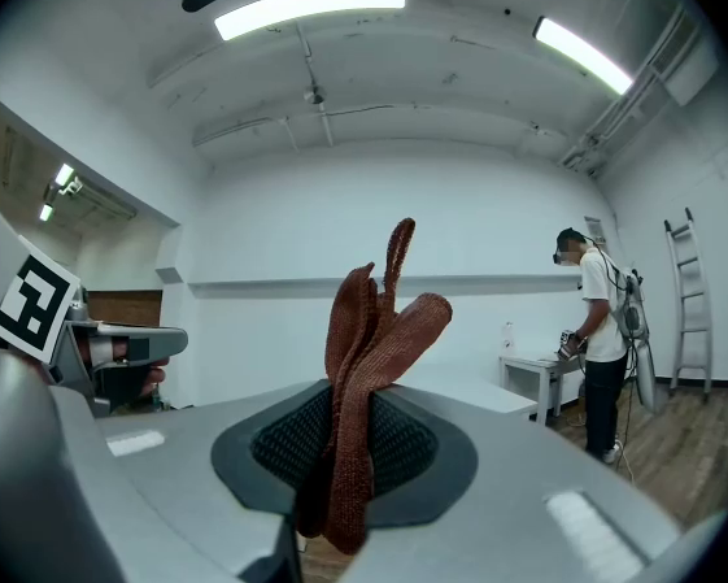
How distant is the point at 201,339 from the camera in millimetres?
1670

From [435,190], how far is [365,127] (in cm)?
98.8

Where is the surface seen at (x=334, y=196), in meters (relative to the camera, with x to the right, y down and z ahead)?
(-0.273, -0.883, 1.699)

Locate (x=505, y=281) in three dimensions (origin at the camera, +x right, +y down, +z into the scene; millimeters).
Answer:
(1330, -92, 1629)

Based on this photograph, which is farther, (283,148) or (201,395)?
(283,148)

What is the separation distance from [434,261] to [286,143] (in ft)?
6.645

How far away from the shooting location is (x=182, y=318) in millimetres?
1552

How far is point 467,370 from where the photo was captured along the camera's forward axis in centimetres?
152.4

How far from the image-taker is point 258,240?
1.663 meters

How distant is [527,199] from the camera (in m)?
1.621

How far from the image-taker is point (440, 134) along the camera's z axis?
1702mm

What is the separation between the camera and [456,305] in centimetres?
161.9

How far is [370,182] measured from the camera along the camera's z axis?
1708 mm

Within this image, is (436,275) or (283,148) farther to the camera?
(283,148)

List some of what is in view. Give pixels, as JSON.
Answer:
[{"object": "cloth", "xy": [370, 364]}]

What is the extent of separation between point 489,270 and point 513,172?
1291mm

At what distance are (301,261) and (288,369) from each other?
955 mm
